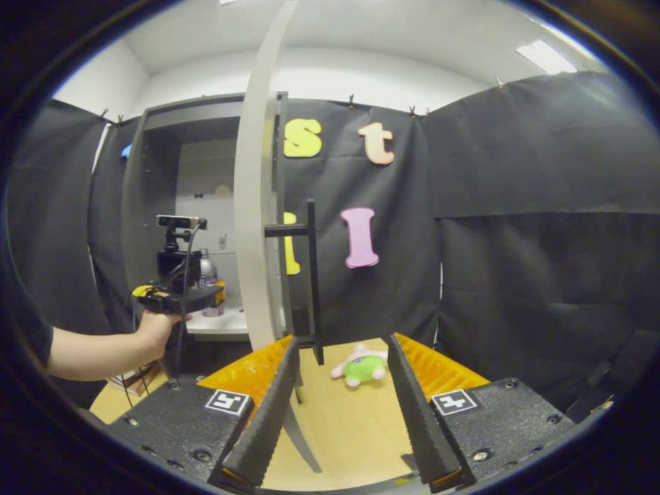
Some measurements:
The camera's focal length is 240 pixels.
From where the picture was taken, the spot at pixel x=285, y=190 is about 1051 mm away.
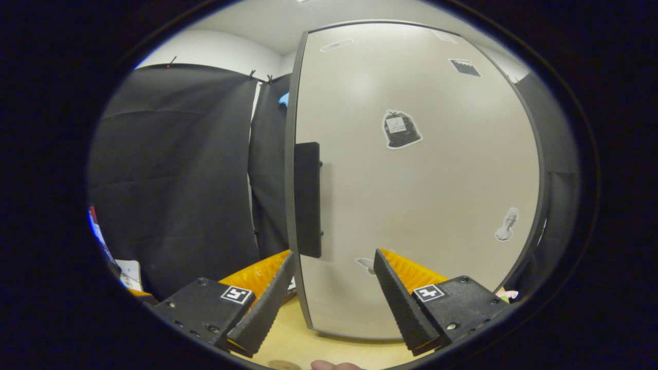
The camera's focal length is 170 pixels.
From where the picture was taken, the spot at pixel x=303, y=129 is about 213 mm away.
